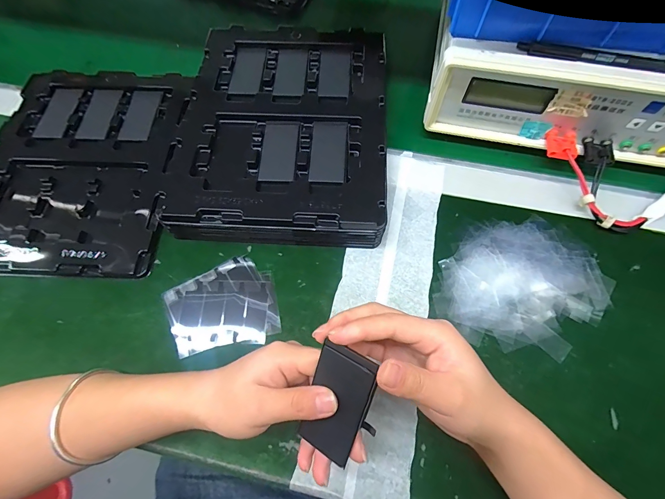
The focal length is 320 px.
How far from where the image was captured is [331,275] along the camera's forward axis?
0.327m

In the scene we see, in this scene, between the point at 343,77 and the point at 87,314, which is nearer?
the point at 87,314

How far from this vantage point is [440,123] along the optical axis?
1.212 ft

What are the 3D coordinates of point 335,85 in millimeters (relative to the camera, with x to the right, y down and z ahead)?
(4, -188, 370)

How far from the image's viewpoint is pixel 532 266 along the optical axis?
32.1cm

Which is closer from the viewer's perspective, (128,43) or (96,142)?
(96,142)

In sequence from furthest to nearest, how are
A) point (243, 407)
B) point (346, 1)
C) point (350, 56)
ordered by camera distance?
point (346, 1)
point (350, 56)
point (243, 407)

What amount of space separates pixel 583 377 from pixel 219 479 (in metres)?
0.453

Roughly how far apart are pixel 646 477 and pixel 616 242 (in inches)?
8.22

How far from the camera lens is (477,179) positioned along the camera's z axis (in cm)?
36.8

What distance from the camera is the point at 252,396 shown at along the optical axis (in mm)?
202

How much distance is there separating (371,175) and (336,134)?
6.8 centimetres

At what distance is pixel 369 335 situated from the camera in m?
0.195

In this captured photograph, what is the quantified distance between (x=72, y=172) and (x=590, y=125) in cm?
57.3

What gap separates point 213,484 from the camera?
43.3cm

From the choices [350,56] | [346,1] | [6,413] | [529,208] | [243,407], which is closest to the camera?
[243,407]

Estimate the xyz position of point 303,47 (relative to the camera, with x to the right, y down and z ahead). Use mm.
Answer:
(-36, -250, 400)

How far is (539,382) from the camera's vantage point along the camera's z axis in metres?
0.287

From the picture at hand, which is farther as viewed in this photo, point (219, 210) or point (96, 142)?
point (96, 142)

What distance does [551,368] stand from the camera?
0.954 feet

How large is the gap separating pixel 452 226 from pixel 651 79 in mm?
204

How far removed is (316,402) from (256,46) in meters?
0.408

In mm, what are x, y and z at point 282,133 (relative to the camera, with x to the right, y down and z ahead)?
(-54, -124, 346)
